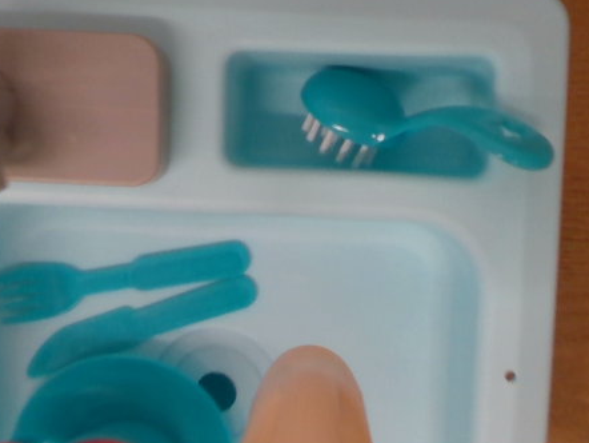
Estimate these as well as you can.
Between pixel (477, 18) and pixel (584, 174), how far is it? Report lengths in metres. 0.129m.
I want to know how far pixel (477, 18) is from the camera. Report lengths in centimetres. 27.4cm.
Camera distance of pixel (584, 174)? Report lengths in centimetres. 37.1cm.
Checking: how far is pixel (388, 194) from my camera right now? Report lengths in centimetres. 28.1cm.
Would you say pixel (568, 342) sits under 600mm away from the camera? Yes.
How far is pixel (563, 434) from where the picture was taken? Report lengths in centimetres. 38.3cm.
